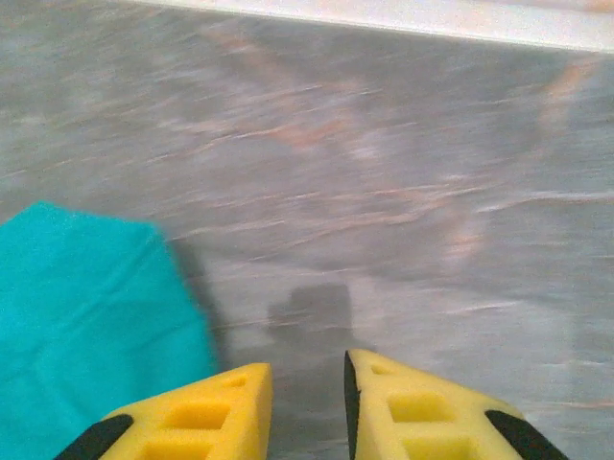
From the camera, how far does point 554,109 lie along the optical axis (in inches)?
5.81

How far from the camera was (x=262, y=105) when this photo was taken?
14.9cm

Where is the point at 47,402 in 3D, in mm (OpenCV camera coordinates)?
(-84, 57, 124)

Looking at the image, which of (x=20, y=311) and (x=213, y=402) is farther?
(x=20, y=311)

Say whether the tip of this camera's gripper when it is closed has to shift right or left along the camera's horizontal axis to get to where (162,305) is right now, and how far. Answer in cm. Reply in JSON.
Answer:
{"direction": "left", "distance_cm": 5.0}

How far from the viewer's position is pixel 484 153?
0.472 feet

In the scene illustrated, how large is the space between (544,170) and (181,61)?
149 mm

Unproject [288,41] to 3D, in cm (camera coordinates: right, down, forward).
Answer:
(-0.6, -7.9, 15.6)

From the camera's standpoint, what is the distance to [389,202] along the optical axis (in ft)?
0.46

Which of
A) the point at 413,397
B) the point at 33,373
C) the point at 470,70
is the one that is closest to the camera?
the point at 413,397

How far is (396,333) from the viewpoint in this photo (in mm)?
130

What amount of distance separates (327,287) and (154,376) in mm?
65

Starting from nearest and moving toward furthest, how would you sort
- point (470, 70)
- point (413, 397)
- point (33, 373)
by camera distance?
point (413, 397) < point (33, 373) < point (470, 70)

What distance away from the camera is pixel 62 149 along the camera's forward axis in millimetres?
146

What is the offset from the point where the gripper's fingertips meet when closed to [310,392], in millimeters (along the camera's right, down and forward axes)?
(2, 19, 32)

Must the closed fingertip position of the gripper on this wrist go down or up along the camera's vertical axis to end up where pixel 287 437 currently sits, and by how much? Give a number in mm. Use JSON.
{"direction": "down", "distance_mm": 33}

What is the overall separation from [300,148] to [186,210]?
0.05 meters

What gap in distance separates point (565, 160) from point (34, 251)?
0.20 meters

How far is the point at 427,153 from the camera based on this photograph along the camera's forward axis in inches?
5.67

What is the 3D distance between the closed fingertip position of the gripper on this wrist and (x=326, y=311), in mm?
39

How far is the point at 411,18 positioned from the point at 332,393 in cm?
15.3

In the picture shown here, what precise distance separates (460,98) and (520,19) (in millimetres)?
48

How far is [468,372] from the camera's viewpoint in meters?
0.13

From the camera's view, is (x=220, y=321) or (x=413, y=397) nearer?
(x=413, y=397)

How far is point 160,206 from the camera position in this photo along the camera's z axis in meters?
0.14

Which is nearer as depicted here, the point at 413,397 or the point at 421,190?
the point at 413,397

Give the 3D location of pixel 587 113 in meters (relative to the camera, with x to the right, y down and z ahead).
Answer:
(0.112, -0.046, 0.147)
